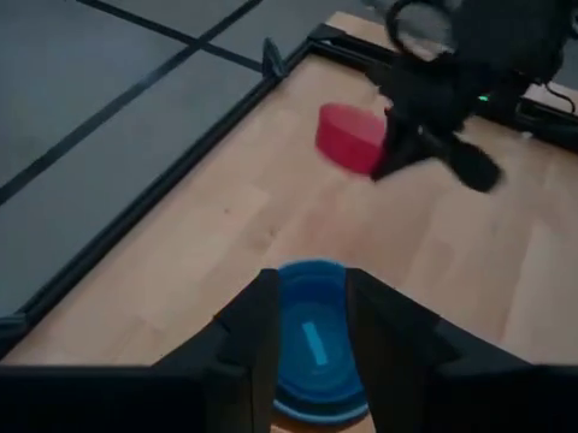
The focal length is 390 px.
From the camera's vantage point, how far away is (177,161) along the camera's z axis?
0.57 m

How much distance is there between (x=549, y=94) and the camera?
0.74 metres

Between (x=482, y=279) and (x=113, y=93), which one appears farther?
(x=113, y=93)

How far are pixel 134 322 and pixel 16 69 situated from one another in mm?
1903

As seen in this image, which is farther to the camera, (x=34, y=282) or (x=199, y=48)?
(x=199, y=48)

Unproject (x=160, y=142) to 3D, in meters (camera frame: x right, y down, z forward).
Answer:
(-0.520, -0.300, 1.572)

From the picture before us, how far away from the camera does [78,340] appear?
425 millimetres

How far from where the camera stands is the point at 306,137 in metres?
0.64

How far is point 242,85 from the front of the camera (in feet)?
5.97

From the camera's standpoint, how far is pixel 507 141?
2.220 ft

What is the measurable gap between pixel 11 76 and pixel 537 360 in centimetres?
217.3

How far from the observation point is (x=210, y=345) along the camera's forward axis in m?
0.06

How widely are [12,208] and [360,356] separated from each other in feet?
5.22

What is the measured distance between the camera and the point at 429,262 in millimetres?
522

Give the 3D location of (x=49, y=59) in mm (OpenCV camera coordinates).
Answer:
(-1142, -751, 1830)

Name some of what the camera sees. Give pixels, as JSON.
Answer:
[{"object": "pink-red bowl", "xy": [351, 136]}]

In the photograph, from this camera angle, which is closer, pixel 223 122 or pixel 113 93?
pixel 223 122

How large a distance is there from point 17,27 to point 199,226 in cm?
215.8
